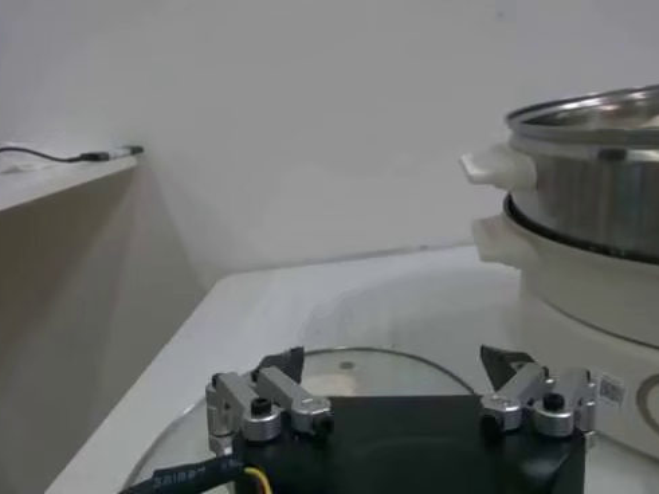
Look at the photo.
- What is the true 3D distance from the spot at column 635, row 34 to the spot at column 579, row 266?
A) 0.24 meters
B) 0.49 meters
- B
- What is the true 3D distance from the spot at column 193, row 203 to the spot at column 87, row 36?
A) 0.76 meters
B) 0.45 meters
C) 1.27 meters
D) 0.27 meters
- D
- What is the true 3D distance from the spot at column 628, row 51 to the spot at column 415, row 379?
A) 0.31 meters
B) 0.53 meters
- B
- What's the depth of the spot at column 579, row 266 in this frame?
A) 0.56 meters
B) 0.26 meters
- B
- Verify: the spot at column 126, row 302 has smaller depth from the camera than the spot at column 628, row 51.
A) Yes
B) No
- B
